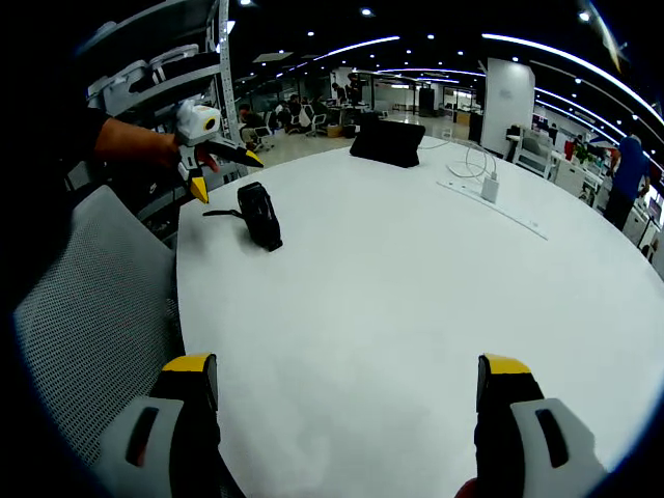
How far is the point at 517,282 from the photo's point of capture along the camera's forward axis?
0.775ft

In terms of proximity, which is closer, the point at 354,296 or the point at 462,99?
the point at 354,296

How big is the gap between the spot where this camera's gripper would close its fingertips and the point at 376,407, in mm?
77

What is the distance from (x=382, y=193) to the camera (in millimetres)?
450

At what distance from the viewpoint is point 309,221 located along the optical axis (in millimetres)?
379

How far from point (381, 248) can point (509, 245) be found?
0.771 feet

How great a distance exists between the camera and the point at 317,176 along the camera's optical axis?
0.55 m

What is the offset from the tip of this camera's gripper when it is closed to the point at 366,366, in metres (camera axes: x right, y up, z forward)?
(0.020, -0.041, 0.058)

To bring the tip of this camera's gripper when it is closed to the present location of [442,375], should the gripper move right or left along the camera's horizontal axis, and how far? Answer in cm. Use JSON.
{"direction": "right", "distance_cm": 9.1}

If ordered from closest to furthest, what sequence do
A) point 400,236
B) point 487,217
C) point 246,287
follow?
point 246,287 → point 400,236 → point 487,217

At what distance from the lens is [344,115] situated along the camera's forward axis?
13.985ft

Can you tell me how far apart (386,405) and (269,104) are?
628.9 cm

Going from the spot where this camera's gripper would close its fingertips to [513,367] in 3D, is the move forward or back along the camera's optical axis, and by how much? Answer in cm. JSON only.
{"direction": "back", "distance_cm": 5.5}

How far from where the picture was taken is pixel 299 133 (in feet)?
15.22

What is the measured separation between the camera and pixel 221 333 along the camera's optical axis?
0.704 ft

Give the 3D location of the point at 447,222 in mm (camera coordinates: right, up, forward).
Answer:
(190, 58, 356)

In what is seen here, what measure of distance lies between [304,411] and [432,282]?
20.3cm

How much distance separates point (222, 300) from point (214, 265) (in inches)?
3.25

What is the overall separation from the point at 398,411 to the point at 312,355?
0.319 ft

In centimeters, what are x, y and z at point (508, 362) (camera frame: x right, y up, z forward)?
(8.4, -5.4, 7.6)

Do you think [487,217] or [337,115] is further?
[337,115]

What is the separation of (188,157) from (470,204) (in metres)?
0.55

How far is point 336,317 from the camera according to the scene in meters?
0.23

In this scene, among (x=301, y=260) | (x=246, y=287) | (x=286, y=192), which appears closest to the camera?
(x=246, y=287)

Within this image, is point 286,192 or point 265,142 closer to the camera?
point 286,192

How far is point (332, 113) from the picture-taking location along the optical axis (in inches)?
170.86

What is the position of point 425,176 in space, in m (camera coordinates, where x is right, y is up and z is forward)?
(0.225, 0.206, 0.524)
